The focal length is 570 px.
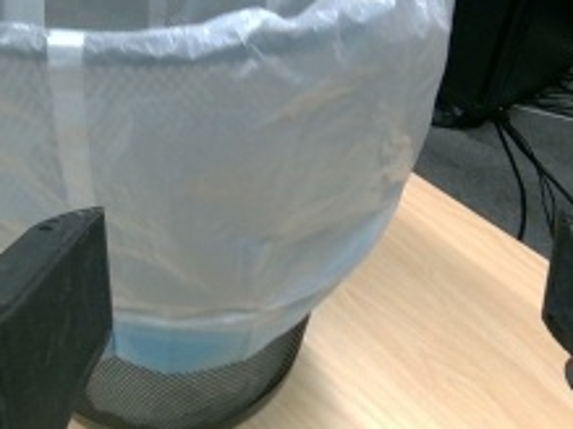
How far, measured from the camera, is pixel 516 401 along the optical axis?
15.58 inches

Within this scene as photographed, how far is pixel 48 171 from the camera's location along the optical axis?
18.1cm

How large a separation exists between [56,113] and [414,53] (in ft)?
0.399

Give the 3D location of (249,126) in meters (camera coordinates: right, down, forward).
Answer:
(-0.011, -0.027, 0.173)

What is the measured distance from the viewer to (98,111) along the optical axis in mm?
162

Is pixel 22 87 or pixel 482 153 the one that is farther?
pixel 482 153

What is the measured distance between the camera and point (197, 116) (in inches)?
6.52

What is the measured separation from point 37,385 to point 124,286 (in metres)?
0.147

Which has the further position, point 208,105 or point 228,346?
point 228,346

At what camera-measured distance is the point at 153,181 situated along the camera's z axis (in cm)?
17.9

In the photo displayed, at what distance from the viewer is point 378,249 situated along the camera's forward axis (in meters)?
0.497

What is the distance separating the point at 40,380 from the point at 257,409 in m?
0.310

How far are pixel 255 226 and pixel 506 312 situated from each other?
0.321m

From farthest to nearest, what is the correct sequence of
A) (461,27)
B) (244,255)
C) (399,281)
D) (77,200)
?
1. (461,27)
2. (399,281)
3. (244,255)
4. (77,200)

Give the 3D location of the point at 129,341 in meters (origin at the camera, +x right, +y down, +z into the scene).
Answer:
(-0.067, 0.054, 0.243)

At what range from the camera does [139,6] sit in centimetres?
34.5

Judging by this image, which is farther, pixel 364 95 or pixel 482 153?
pixel 482 153

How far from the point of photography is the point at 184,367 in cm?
25.2

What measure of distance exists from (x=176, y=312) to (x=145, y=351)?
1.26 inches

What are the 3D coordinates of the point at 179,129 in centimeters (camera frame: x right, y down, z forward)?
(-3.2, -2.5, 16.8)

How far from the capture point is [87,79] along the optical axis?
0.511 feet

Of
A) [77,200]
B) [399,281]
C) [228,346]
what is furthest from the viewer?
[399,281]

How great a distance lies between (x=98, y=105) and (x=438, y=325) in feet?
1.139
